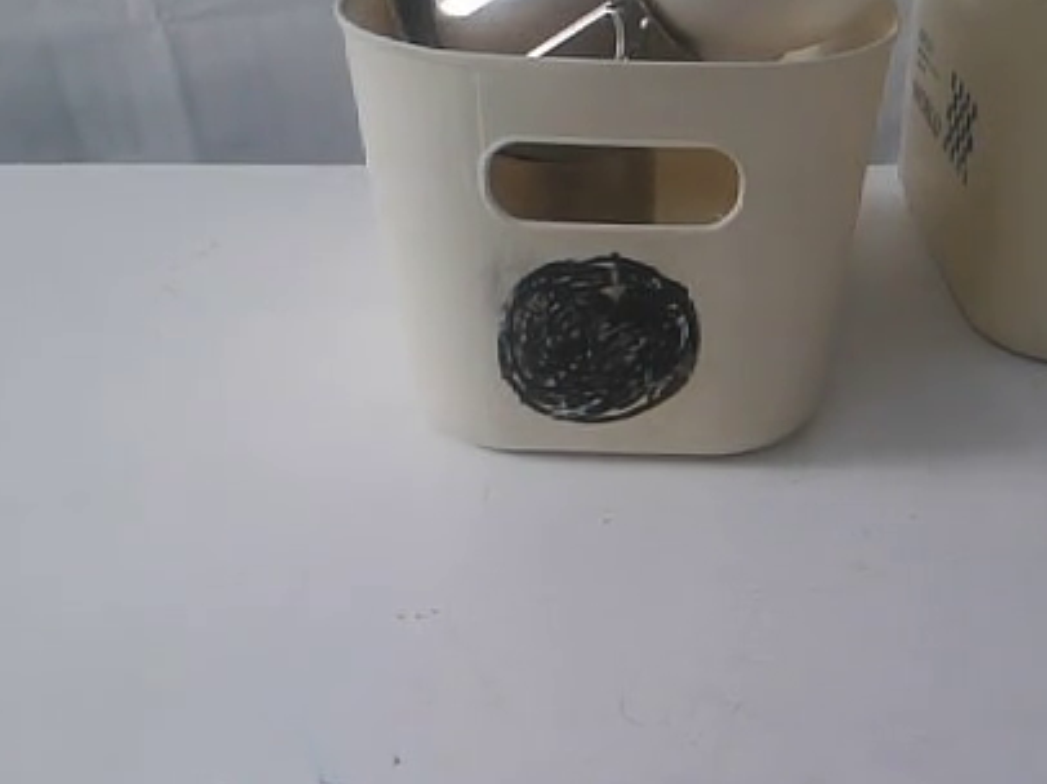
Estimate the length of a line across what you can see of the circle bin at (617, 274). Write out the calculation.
Real size ≈ 15.1 cm
Edge pixels: (378, 218), (853, 227)
Size in the image = √((853 − 378)² + (227 − 218)²) = 475 px
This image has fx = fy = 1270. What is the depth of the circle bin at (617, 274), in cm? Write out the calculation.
Depth = focal length × real size / size in the image = 1270 × 15.1 / 475 = 40.4 cm
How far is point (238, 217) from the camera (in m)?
0.630
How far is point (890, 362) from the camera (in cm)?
52.5
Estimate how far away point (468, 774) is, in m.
0.332
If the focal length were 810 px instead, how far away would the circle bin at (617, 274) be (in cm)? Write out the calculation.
Depth = focal length × real size / size in the image = 810 × 15.1 / 475 = 25.7 cm
